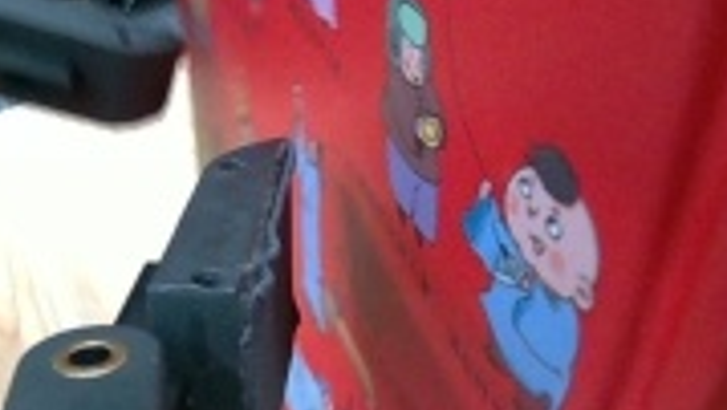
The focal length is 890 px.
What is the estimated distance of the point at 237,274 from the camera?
7.7cm

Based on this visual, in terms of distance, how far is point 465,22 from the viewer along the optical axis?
0.059 metres

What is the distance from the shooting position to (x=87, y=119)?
0.173 m

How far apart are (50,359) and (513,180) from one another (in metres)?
0.038

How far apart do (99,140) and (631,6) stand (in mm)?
374

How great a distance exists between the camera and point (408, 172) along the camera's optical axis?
76 mm

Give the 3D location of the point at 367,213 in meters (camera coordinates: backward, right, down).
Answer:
(-0.088, 0.000, 0.001)

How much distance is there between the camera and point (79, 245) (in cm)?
34.6

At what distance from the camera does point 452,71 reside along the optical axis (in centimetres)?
6.3

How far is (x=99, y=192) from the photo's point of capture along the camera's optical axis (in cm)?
36.8

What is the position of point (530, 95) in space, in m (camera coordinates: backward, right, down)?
(-0.054, 0.010, -0.007)

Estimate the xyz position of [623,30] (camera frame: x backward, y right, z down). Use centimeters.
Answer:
(-4.4, 1.3, -0.9)

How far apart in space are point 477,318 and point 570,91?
2.5 centimetres

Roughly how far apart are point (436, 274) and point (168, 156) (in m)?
0.321

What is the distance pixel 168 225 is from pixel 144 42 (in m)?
0.194

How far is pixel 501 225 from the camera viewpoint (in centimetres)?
6.2

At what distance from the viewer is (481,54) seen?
5.9 centimetres
